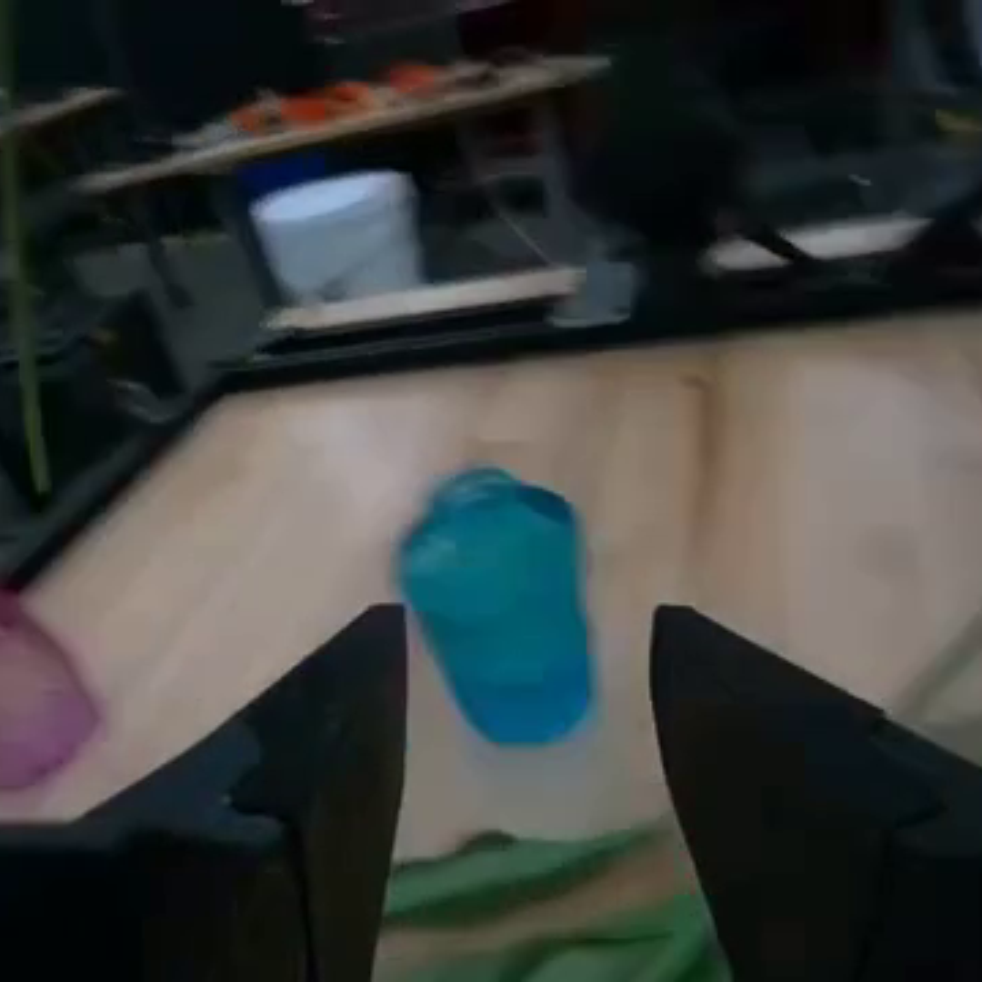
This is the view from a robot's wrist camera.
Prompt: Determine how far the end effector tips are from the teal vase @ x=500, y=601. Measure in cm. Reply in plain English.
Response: It measures 19.1 centimeters.

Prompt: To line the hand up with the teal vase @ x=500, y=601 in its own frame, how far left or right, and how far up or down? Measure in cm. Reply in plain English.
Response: Go 0.2 centimeters right and 8.0 centimeters down.

